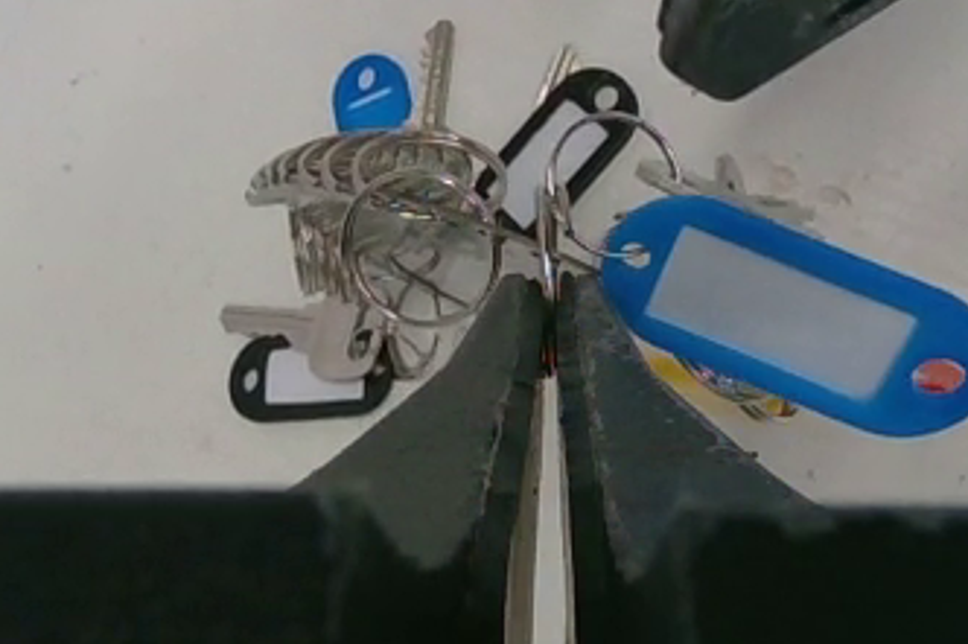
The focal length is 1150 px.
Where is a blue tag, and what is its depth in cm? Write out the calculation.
Location: (736, 292)
Edges: (768, 392), (827, 246)
Size in pixels = √((827 - 768)² + (392 - 246)²) = 157 px
Actual size ≈ 2.1 cm
Distance = focal length · actual size / size in pixels = 1150 · 2.1 / 157 = 15.4 cm
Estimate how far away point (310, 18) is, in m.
0.311
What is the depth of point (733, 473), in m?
0.084
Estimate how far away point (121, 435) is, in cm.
30.9
